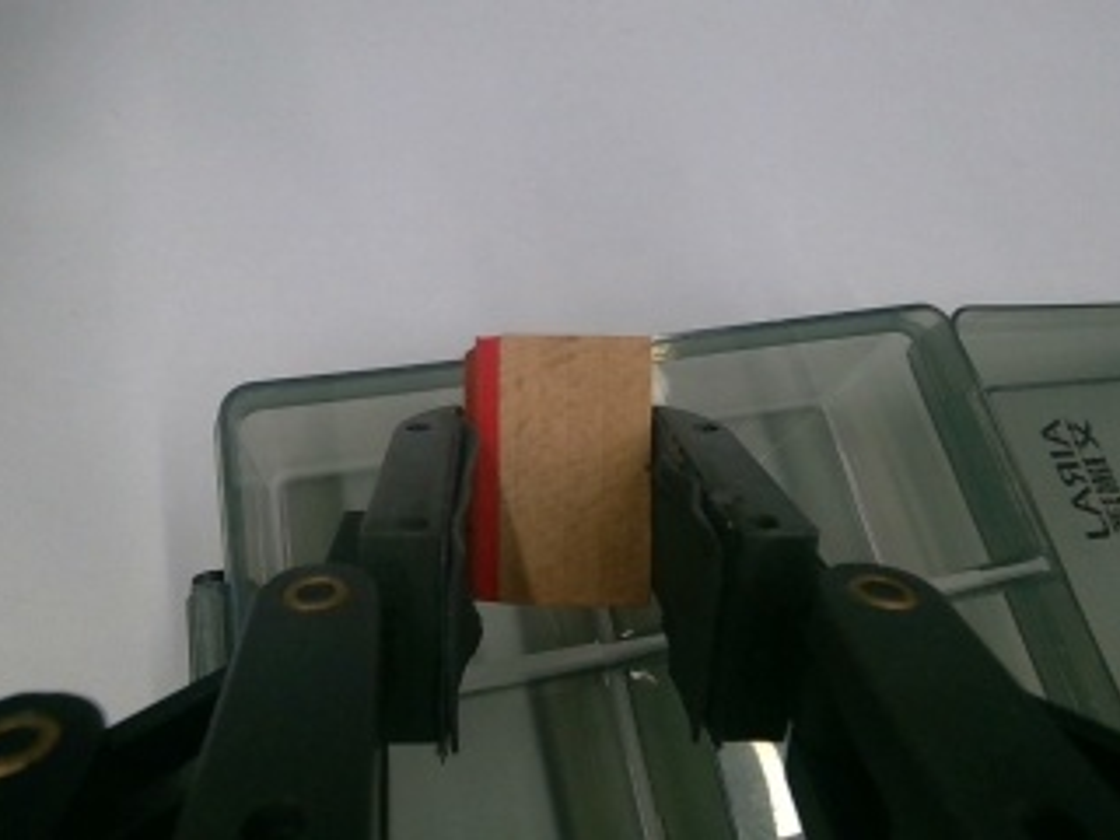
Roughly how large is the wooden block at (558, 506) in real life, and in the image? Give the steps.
True size ≈ 3.0 cm
Edge pixels: (558, 337), (558, 603)
Apparent size = 603 - 337 = 266 px
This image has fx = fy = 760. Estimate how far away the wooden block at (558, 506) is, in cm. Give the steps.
Distance from the camera = focal length × true size / apparent size = 760 × 3.0 / 266 = 8.6 cm
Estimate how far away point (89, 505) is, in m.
0.151
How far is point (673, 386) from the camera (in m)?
0.146
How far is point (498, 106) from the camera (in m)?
0.202
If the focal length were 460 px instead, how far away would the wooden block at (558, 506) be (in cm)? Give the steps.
Distance from the camera = focal length × true size / apparent size = 460 × 3.0 / 266 = 5.2 cm
